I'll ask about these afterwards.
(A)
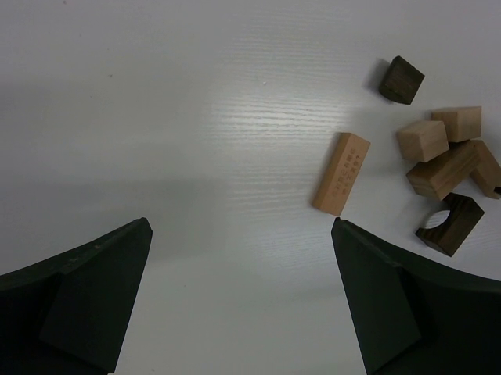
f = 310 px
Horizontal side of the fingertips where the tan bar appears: right
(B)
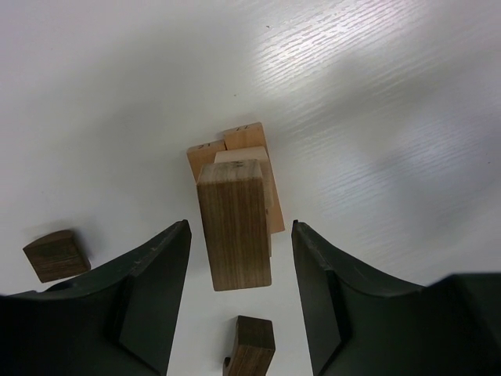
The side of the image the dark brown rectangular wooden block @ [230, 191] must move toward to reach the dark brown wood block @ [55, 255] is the left.
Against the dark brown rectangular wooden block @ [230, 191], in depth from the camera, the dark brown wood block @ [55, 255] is farther.
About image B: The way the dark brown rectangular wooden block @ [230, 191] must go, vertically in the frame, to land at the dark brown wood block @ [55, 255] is down.
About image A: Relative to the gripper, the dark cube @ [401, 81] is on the right.
